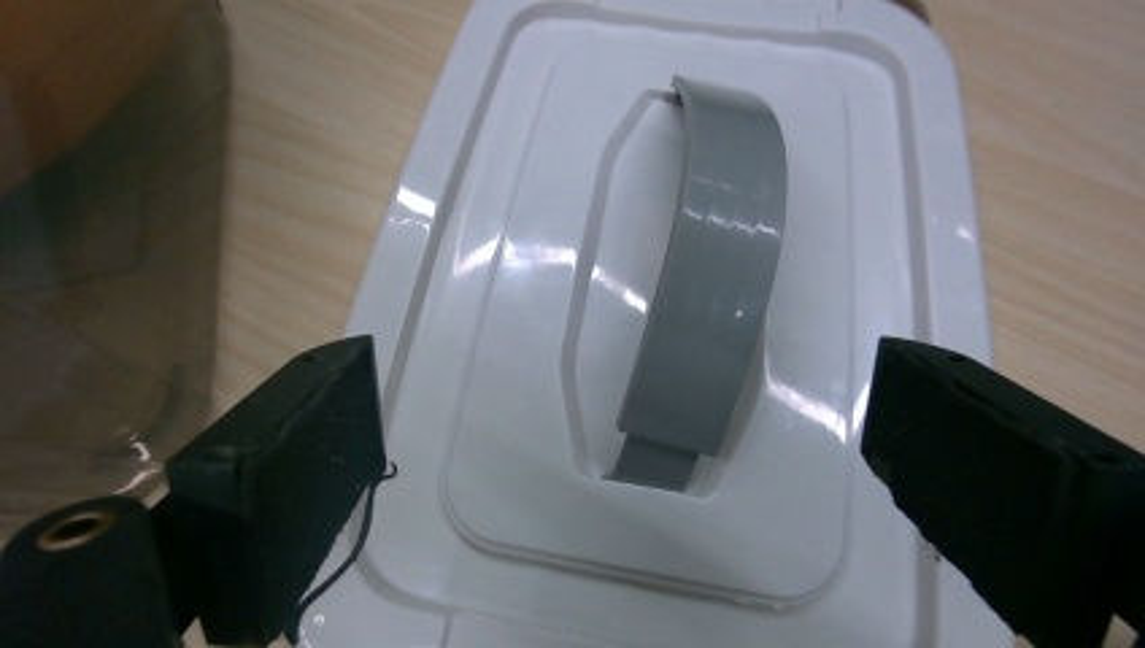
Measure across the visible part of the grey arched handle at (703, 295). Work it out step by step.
Physical span: about 10.7 cm
Endpoints: (669, 490), (739, 91)
Span in pixels = sqrt((739 - 669)^2 + (490 - 91)^2) = 405 px
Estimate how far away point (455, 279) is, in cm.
17.8
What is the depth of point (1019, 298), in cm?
17.3
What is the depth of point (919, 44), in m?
0.201
